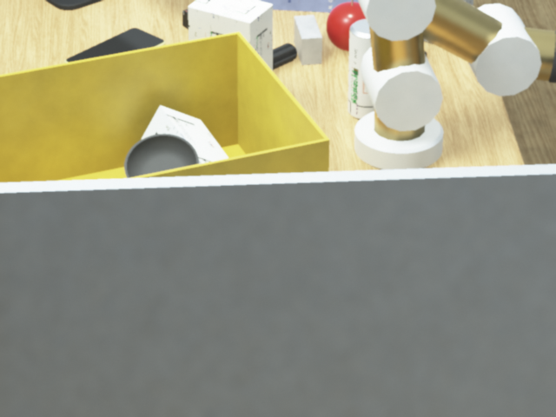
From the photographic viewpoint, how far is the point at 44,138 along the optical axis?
2.673 metres

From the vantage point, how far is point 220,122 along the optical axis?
108.78 inches

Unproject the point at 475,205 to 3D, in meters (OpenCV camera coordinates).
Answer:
(0.213, -0.003, 2.238)

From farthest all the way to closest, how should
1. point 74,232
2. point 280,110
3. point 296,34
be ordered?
point 296,34 → point 280,110 → point 74,232

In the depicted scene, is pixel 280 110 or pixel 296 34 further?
pixel 296 34

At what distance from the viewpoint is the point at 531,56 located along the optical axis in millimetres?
2753

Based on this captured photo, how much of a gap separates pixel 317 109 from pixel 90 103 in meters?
0.362

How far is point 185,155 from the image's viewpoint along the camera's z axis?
2582mm

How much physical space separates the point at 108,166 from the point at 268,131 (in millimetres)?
227

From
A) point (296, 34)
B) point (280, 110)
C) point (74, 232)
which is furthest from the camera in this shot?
point (296, 34)

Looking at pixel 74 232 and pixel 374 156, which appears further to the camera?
pixel 374 156

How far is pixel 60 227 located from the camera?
7.267 feet

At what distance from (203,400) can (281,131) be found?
0.419 m

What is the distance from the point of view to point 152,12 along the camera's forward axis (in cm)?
312.9

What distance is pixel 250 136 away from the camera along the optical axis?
2.736 m

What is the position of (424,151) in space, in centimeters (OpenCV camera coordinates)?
(19.2, -7.5, 272.8)

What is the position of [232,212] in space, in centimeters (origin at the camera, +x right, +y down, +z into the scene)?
(-4.9, 0.4, 222.1)

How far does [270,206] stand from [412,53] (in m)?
0.526

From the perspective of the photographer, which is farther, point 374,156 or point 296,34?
point 296,34

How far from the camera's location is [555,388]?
237.9 centimetres

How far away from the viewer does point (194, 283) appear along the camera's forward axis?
2266mm

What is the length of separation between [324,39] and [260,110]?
1.339ft

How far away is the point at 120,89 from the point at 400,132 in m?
0.372
